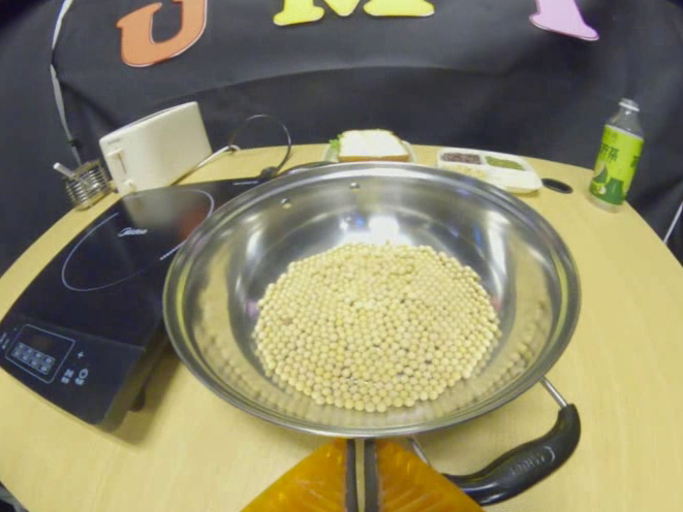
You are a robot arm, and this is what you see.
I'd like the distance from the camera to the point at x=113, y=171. 47.7 cm
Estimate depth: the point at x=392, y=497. 8.0 cm
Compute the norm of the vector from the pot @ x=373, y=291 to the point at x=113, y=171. 53.2 cm
